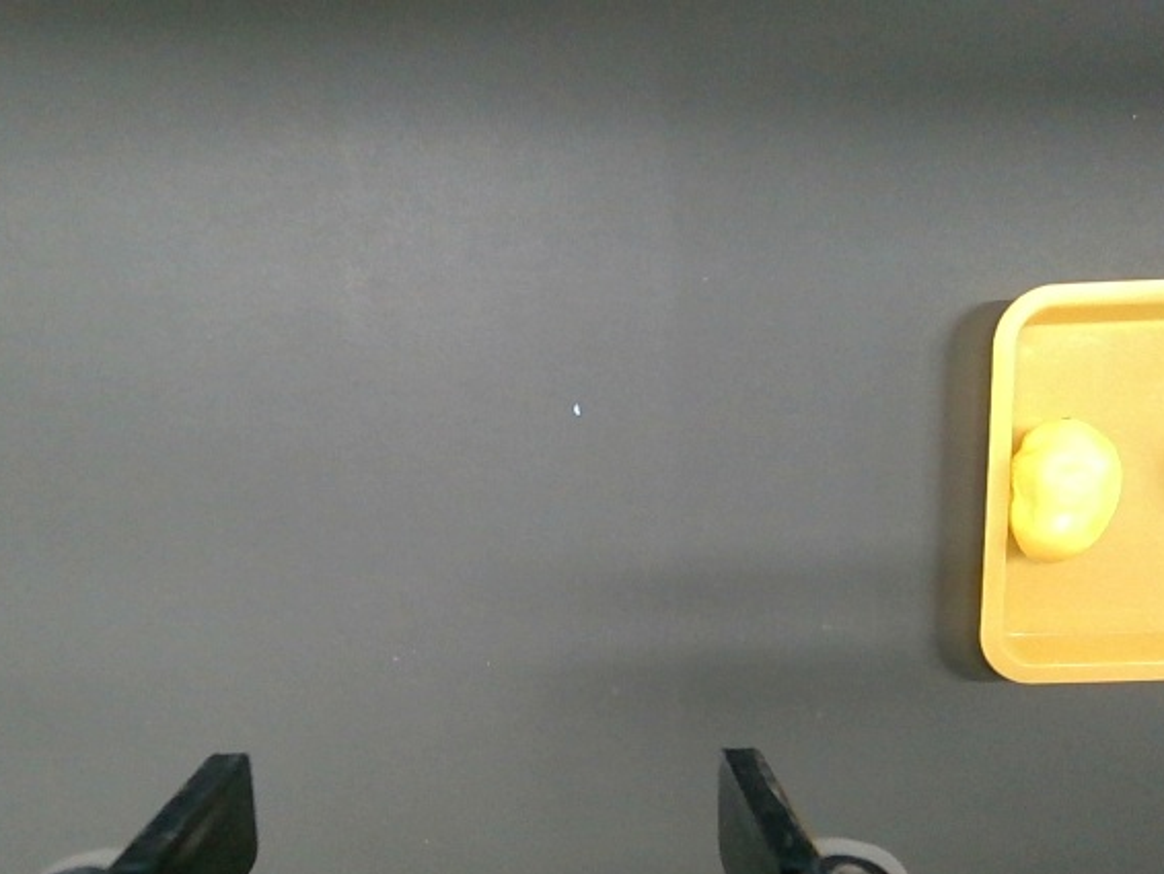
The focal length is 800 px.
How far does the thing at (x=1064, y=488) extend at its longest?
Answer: 0.091 m.
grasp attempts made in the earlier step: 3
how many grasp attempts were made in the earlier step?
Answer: there were 3 grasp attempts in the earlier step.
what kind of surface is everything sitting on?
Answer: it's a plain, flat dark grey surface.
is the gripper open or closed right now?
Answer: wide open
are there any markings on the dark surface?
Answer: a few tiny pale specks
